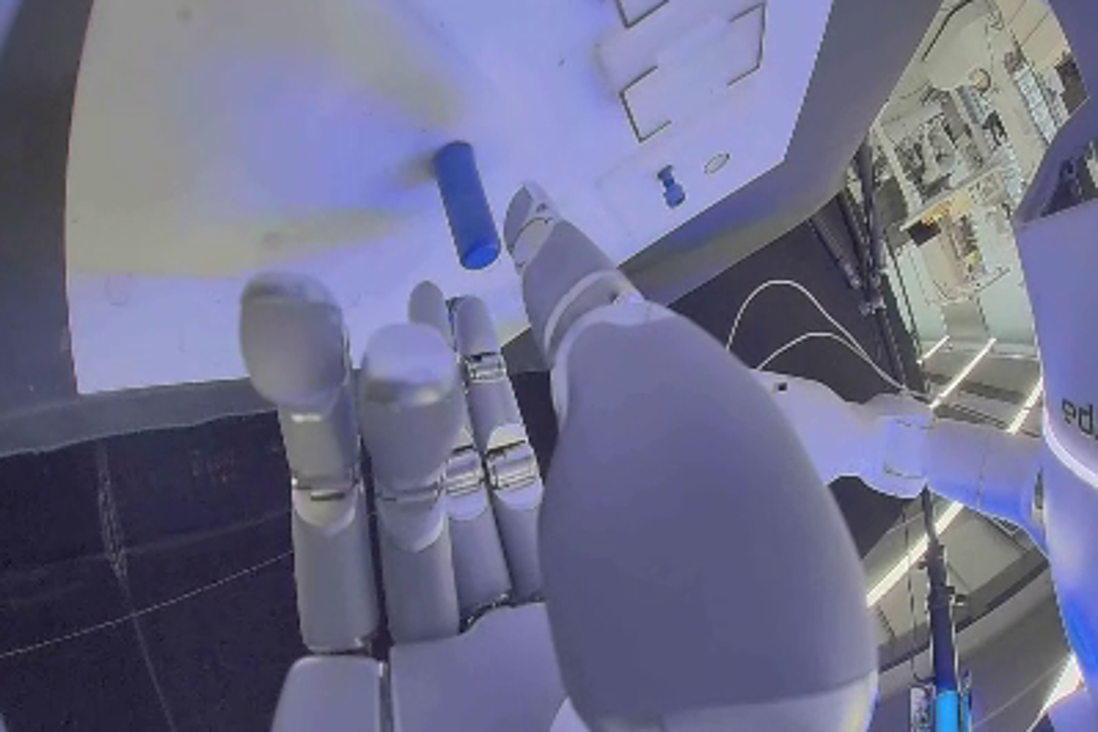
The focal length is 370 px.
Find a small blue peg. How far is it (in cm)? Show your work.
Position in the image: (463, 202)
Edges: (447, 143), (484, 264)
Span in pixels = √((484 - 447)² + (264 - 143)²) = 127 px
Real span ≈ 4.5 cm
Depth = focal length · real span / span in pixels = 370 · 4.5 / 127 = 13.1 cm
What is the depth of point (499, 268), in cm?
26.0
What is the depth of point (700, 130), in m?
0.204
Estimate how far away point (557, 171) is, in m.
0.189
